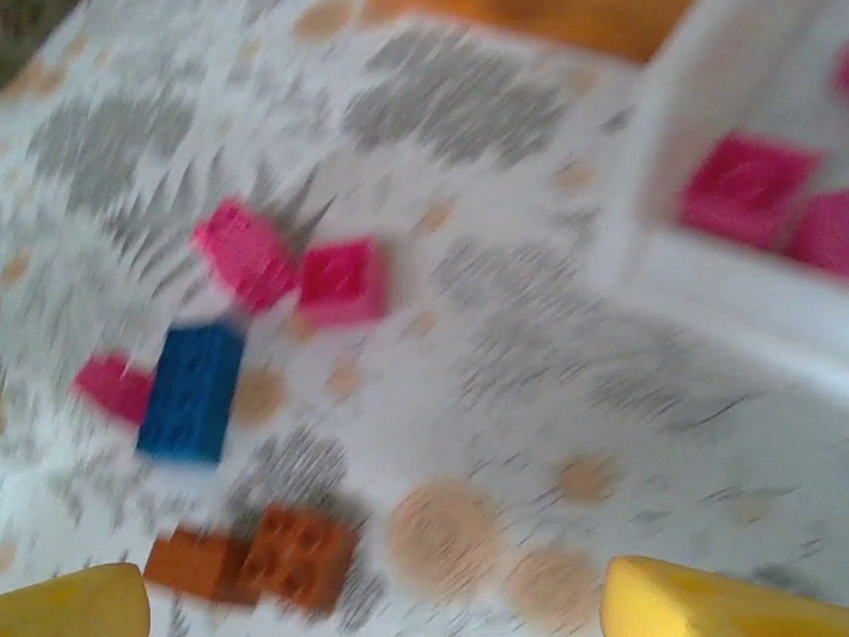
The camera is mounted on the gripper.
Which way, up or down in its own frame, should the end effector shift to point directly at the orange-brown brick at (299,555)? down
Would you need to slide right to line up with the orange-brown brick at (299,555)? nope
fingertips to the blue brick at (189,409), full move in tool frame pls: 7.5 centimeters to the left, then 5.2 centimeters down, then 15.0 centimeters forward
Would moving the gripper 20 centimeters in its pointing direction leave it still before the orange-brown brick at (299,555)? nope
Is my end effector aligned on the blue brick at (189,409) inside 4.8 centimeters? nope
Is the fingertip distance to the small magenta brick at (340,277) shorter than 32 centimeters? yep
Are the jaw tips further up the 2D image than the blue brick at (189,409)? nope
